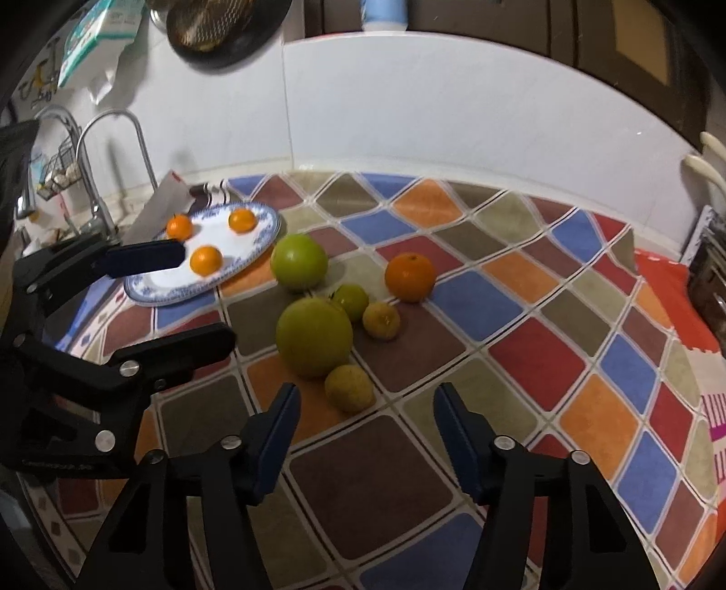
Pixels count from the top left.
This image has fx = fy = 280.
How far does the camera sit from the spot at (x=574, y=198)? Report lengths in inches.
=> 11.7 inches
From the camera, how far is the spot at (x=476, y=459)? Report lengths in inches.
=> 2.7 inches
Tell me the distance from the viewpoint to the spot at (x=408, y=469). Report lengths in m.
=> 0.138 metres
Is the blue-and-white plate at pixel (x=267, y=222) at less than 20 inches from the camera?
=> yes
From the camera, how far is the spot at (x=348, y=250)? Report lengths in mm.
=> 285 millimetres
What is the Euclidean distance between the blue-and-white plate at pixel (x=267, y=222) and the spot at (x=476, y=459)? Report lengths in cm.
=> 33.1 centimetres
